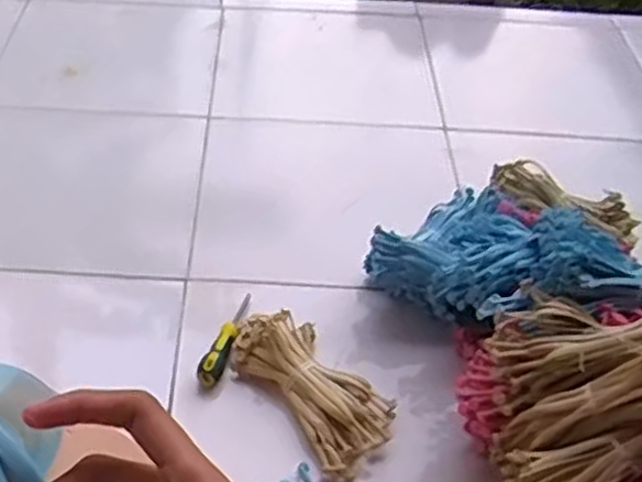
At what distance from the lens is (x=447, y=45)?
1.78 metres

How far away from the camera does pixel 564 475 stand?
28.32 inches

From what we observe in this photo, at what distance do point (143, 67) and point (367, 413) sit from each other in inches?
37.19

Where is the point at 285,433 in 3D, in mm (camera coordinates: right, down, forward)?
(-42, 228, 897)

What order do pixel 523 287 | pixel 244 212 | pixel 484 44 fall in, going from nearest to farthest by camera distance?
pixel 523 287 < pixel 244 212 < pixel 484 44

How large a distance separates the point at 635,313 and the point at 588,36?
2.942 feet

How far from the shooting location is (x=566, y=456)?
0.73 m

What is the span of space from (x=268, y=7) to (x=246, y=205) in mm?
396

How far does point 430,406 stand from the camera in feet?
3.29

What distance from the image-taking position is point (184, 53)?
5.014ft

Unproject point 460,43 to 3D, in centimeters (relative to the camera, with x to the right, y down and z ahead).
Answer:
(28.8, -41.2, 176.3)

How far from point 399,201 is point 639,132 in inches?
26.11

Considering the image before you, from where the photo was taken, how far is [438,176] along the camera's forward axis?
128.5cm

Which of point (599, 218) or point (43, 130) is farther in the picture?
point (43, 130)

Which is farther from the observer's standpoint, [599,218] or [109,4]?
[109,4]

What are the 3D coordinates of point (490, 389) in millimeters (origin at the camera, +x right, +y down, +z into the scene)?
(167, 148, 779)

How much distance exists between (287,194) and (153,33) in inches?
16.36

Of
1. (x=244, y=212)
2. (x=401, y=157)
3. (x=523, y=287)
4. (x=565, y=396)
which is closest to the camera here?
(x=565, y=396)

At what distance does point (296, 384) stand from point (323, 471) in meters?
0.10

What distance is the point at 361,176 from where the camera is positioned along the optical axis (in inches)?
53.13

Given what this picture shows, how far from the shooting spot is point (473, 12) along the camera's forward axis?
1601mm

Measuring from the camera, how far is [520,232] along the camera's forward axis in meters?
0.93

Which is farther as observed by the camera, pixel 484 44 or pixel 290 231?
pixel 484 44
